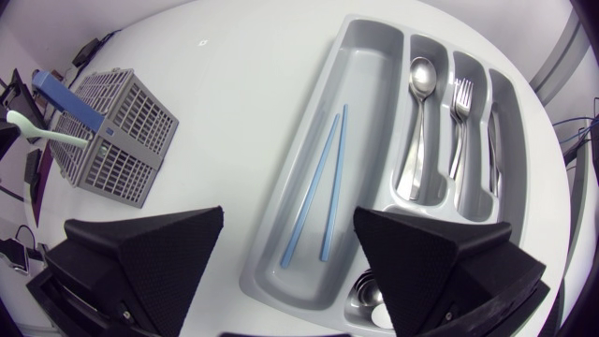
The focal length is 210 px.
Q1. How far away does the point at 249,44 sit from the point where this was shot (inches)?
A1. 13.0 inches

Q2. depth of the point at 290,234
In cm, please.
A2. 20.0 centimetres

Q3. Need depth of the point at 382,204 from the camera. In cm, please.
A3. 15.8 centimetres

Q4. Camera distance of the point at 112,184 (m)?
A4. 0.174 metres

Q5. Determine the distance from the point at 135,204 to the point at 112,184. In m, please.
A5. 0.053 metres

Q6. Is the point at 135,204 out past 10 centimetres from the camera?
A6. yes

